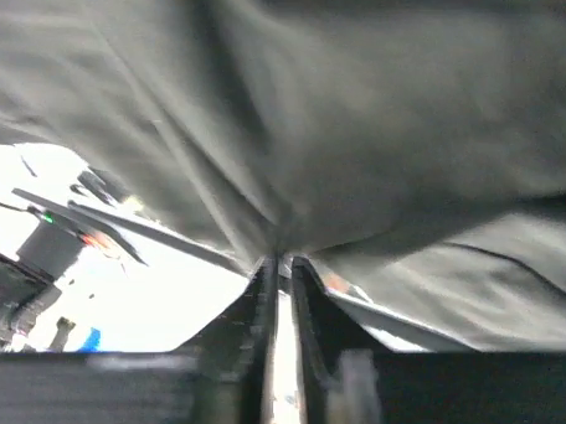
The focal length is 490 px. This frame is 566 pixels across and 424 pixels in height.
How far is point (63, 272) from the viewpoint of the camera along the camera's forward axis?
0.554 metres

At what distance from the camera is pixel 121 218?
45.3 cm

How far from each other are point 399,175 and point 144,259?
43.6 cm

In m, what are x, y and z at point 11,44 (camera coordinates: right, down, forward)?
(-0.123, -0.077, 0.219)

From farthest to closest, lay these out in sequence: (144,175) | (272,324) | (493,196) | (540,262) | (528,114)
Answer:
(144,175) → (540,262) → (493,196) → (528,114) → (272,324)

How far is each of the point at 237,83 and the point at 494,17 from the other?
0.078m

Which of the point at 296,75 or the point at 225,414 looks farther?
the point at 296,75

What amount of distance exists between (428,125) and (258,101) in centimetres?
5.4

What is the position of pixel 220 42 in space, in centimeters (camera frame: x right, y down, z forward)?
(-1.9, -5.1, 14.6)

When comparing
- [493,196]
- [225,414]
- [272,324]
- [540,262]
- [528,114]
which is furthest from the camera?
[540,262]

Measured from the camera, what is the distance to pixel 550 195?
134mm

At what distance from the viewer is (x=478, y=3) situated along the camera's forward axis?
0.105m

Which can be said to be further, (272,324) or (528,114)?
(528,114)

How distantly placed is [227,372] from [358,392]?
1.3 centimetres

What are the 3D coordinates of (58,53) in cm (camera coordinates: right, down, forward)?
(-9.7, -6.9, 20.9)

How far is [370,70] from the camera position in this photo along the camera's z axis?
13.0 cm

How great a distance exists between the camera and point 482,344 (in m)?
0.248

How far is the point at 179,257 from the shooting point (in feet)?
1.482

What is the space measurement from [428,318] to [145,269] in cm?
40.7

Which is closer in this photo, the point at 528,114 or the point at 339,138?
the point at 528,114

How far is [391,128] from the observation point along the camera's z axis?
141 mm

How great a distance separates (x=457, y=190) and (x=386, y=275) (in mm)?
101

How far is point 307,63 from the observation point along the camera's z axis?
0.139 metres
